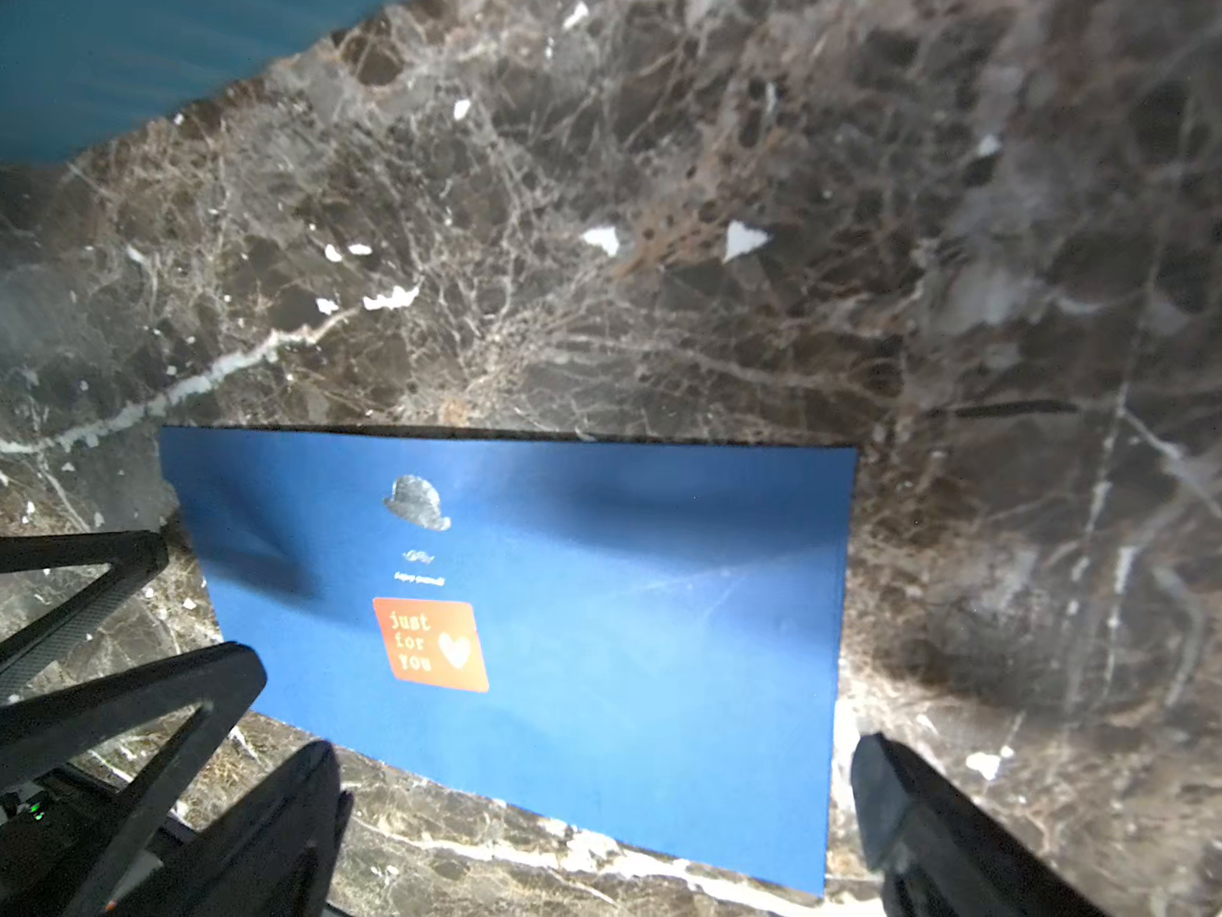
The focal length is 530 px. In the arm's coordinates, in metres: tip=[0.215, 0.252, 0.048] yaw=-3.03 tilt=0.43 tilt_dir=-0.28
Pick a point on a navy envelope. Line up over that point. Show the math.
Navy envelope: at (584, 588)
Going straight down, the gripper lands at: (661, 635)
Offset right in the picture ≈ -0.020 m
Offset up in the picture ≈ 0.008 m
Picture right, in the arm's axes = (cos(yaw), sin(yaw)) = (cos(-3.03), sin(-3.03)) = (-0.994, -0.111)
Picture up, in the arm's axes = (-sin(yaw), cos(yaw)) = (0.111, -0.994)
Move = offset right × picture right + offset up × picture up = -0.020 × (-0.994, -0.111) + 0.008 × (0.111, -0.994) = (0.021, -0.006) m
New position = tip + move = (0.215, 0.252) + (0.021, -0.006) = (0.236, 0.246) m
Length of the move = √(0.021² + (-0.006)²) = 0.022 m
Lined up to begin with (within 0.02 m)? 0.022 ≥ 0.02, so no
